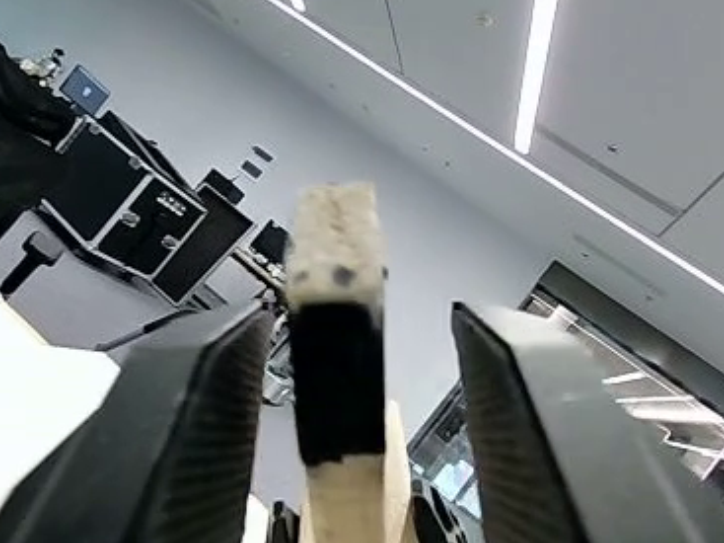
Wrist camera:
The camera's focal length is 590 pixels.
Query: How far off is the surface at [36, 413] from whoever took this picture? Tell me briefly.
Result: Relative to the camera, the surface at [36, 413] sits at a depth of 57.6 cm.
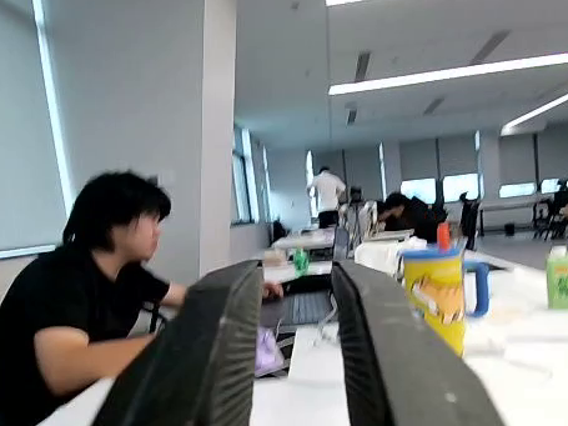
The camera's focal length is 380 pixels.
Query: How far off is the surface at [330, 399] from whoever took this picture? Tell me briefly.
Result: Relative to the camera, the surface at [330, 399] sits at a depth of 53.8 cm.
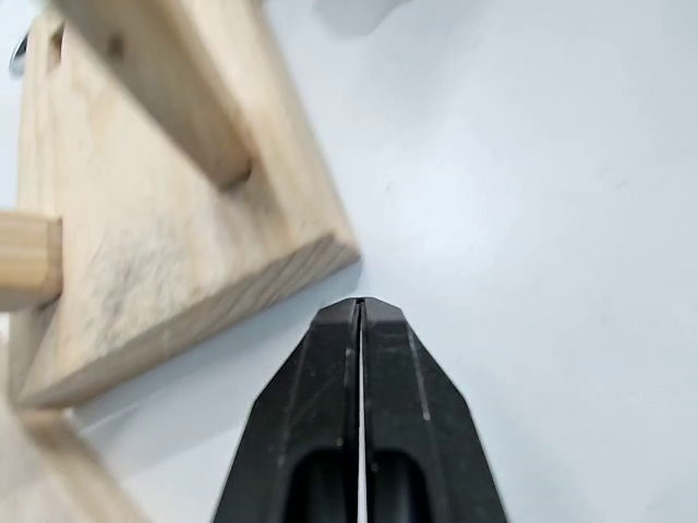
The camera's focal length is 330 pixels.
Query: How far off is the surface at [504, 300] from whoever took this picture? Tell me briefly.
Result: Relative to the camera, the surface at [504, 300] sits at a depth of 10.5 cm.
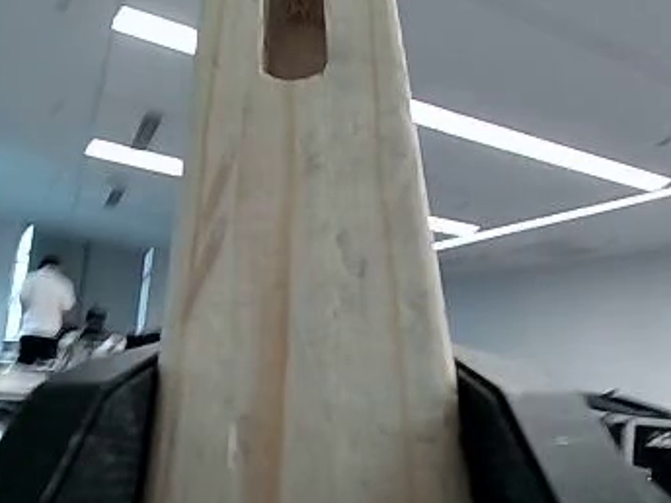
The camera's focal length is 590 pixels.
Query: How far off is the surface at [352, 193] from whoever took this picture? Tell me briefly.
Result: Relative to the camera, the surface at [352, 193] sits at a depth of 9.8 cm.
